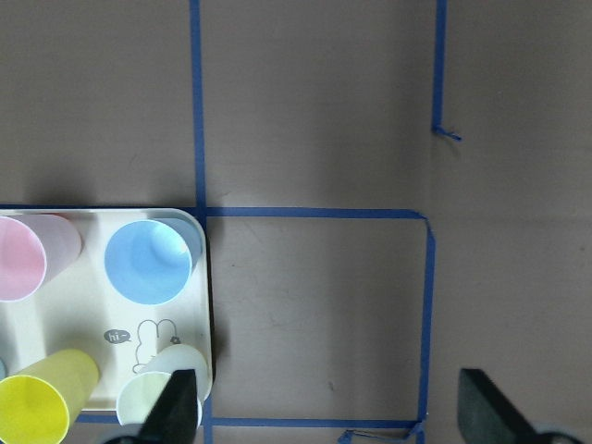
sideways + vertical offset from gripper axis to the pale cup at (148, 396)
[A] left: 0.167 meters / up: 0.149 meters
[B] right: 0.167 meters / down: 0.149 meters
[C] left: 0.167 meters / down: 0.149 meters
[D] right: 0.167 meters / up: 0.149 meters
C
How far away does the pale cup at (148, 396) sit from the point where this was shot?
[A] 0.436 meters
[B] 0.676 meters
A
